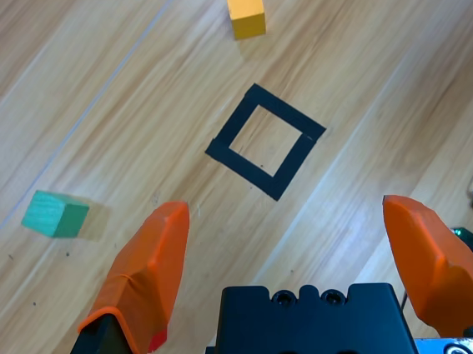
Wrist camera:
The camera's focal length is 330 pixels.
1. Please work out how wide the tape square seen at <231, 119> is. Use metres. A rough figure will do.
0.10m
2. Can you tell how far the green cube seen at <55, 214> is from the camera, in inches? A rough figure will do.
14in
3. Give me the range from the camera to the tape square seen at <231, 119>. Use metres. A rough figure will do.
0.39m
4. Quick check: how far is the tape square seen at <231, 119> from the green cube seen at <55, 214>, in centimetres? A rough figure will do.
22cm
